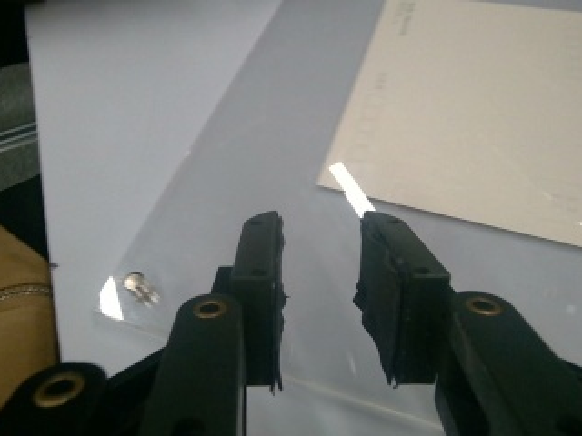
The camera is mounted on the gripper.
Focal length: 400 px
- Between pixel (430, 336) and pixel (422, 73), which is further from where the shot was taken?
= pixel (422, 73)
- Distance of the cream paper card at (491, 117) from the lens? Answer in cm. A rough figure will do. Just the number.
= 21
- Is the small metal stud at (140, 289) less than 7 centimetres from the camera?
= nope
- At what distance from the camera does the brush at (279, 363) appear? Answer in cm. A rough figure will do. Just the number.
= brush not found
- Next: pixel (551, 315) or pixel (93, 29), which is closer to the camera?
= pixel (551, 315)
